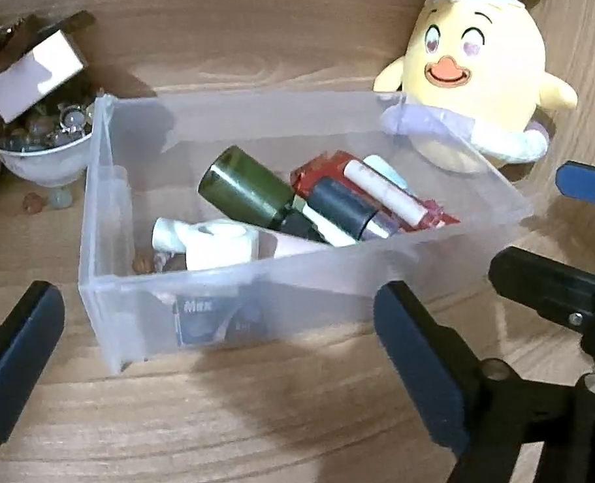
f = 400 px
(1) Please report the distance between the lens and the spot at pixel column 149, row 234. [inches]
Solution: 10.2in from the camera.
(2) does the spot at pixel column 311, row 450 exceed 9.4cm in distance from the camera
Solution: yes
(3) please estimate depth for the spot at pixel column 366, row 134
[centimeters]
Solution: The camera is 34.4cm from the spot at pixel column 366, row 134.
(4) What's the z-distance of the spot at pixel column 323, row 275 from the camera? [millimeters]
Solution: Somewhere near 186mm.
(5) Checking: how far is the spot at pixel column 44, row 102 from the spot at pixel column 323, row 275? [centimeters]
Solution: It comes to 23.6cm.
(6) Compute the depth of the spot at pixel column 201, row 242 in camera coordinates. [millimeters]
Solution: Looks like 207mm.
